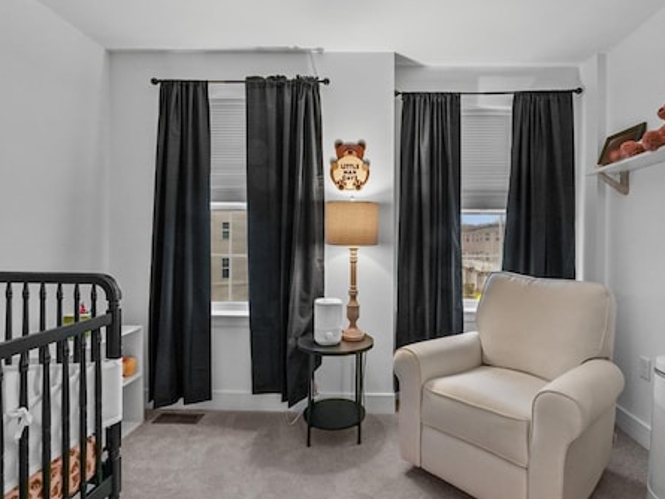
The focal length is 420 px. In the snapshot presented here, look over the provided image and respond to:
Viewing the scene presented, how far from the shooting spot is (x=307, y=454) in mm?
2283

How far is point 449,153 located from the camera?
2.89 meters

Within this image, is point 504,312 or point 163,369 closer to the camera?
point 504,312

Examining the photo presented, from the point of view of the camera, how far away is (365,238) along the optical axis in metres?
2.44

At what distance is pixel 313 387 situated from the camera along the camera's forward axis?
2518mm

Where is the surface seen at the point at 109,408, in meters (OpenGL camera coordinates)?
(-0.85, -0.61, -1.66)

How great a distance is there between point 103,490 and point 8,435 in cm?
54

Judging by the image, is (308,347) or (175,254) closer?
(308,347)

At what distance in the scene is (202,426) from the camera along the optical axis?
2673 millimetres

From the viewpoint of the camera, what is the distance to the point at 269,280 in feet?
9.25

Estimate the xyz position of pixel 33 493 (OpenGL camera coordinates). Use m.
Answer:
(-0.93, -0.77, -1.38)

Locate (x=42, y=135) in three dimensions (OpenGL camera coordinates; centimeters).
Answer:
(-157, 62, -241)

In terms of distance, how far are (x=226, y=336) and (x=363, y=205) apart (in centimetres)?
134

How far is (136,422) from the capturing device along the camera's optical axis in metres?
2.73

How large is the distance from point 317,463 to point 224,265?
151 cm

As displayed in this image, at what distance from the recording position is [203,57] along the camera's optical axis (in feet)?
9.61

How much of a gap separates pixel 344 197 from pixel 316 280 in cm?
58

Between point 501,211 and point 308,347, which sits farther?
point 501,211

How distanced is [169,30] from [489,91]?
214 centimetres

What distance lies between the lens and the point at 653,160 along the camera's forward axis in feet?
6.96

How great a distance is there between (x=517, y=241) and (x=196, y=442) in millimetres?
2415
